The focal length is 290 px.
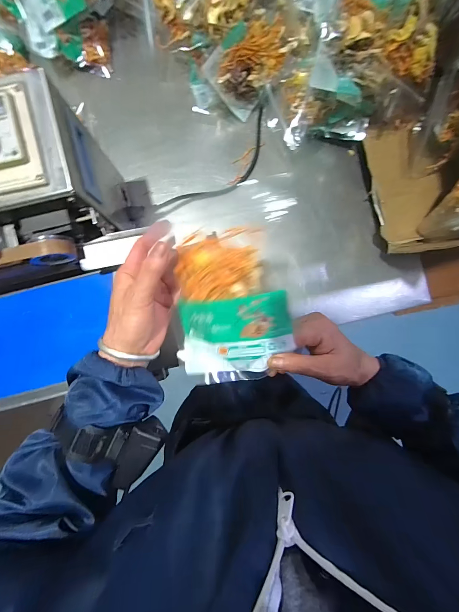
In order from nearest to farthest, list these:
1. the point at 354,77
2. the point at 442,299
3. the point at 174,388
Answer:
the point at 354,77
the point at 442,299
the point at 174,388

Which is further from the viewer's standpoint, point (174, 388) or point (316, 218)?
point (174, 388)

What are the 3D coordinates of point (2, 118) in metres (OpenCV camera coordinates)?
(-0.223, -0.184, 0.283)

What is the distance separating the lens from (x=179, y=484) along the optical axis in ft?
0.74

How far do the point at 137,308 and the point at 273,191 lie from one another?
0.41 meters

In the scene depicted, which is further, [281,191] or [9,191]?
[281,191]

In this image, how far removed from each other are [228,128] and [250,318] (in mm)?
465

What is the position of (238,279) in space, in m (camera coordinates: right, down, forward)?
(0.008, -0.025, 0.265)

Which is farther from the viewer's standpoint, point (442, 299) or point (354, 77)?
point (442, 299)

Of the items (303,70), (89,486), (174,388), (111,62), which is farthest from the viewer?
(174,388)

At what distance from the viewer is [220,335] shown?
28.3cm

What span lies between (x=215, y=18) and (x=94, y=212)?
1.275 ft

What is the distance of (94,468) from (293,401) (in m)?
0.25

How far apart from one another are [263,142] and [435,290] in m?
0.47

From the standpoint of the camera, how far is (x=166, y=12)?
1.557 ft

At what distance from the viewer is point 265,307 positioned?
0.872ft

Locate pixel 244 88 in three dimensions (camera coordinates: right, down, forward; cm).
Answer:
(2.7, -38.4, 51.1)

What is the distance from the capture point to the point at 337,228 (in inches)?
22.39

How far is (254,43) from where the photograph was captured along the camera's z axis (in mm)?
468

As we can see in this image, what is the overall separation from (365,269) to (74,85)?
66.5 cm

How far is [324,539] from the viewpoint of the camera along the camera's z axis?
170 mm

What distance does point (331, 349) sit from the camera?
287 mm

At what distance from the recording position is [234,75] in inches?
19.16
